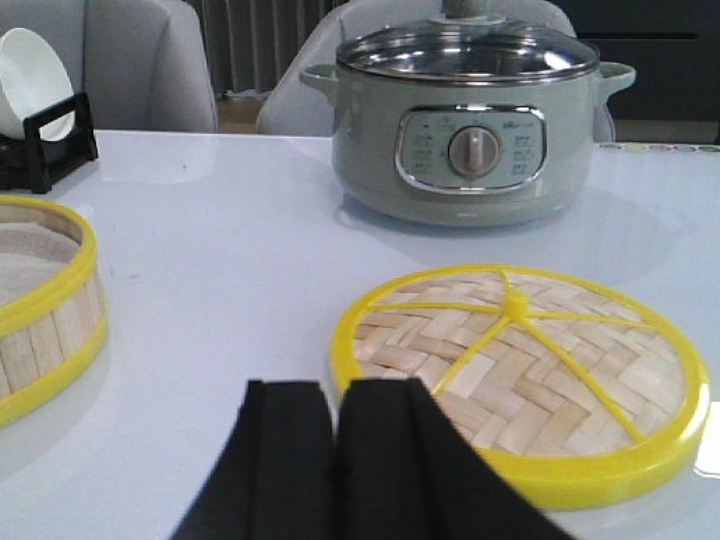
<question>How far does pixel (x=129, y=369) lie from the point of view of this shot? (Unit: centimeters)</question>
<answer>43.5 cm</answer>
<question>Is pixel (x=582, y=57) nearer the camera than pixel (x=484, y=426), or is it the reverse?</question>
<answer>pixel (x=484, y=426)</answer>
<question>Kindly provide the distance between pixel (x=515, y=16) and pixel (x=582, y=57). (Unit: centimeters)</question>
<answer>39.9 cm</answer>
